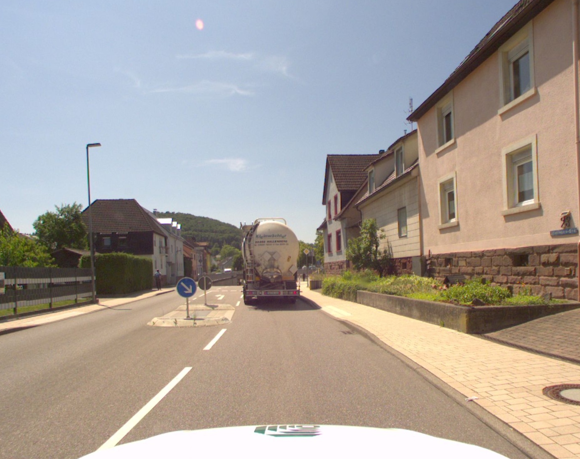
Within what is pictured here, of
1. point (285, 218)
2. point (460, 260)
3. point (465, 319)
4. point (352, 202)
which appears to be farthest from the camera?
point (352, 202)

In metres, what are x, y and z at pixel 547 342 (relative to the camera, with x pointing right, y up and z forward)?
(4.41, -1.92, 6.84)

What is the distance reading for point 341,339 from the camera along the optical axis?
8703mm

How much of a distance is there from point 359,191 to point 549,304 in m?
21.9

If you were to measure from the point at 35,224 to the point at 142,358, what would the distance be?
35667 millimetres

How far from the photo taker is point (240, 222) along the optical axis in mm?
16718

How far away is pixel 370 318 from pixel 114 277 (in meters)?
20.0

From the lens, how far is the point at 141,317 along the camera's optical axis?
13.7 metres

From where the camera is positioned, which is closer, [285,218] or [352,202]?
[285,218]

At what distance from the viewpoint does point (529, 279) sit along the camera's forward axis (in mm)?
10616

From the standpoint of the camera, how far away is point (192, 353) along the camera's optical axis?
7310 mm

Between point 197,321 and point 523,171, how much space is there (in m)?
10.2

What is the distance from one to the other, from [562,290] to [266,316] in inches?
329

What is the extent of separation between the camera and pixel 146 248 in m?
48.7

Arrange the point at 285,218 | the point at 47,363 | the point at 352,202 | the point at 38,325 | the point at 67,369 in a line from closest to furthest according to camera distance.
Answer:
the point at 67,369
the point at 47,363
the point at 38,325
the point at 285,218
the point at 352,202

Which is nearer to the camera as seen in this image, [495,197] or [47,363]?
[47,363]

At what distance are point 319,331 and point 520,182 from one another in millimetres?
7067

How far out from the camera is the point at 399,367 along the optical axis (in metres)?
6.19

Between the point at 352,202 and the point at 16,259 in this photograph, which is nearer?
the point at 16,259

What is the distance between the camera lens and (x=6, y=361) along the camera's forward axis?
6.86 m

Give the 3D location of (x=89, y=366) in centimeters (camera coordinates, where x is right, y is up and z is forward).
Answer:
(-328, -220, 632)

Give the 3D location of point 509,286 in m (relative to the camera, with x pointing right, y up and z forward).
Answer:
(6.17, -1.61, 11.38)

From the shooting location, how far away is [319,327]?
10.8m
